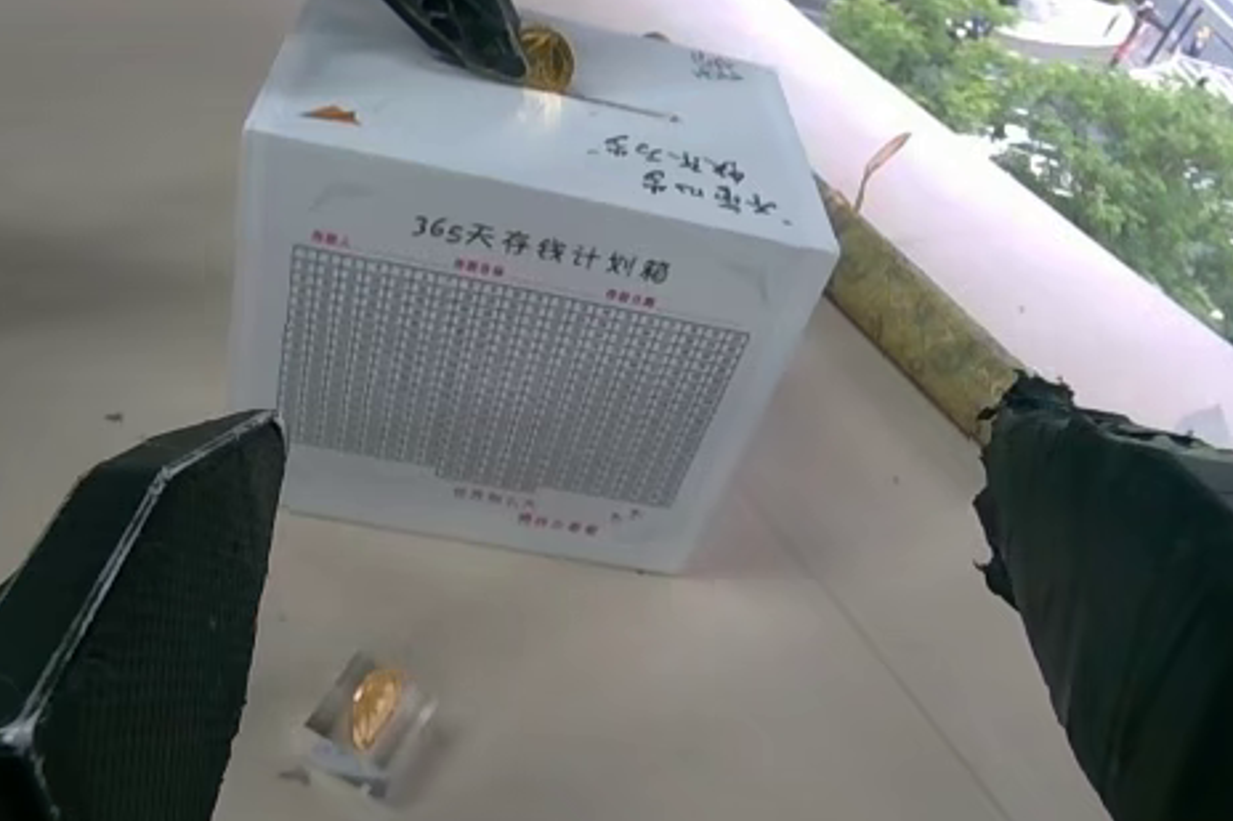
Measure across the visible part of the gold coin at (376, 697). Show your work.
Actual size ≈ 2.3 cm
Endpoints: (351, 738), (393, 671)
Apparent size = √((393 − 351)² + (738 − 671)²) = 79 px
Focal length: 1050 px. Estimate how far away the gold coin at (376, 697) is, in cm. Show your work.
Distance from the camera = focal length × actual size ÷ apparent size = 1050 × 2.3 ÷ 79 = 30.6 cm
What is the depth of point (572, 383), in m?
0.327
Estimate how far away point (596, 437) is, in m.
0.338
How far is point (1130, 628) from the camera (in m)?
0.077
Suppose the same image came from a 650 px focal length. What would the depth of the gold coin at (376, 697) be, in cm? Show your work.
Distance from the camera = focal length × actual size ÷ apparent size = 650 × 2.3 ÷ 79 = 18.9 cm
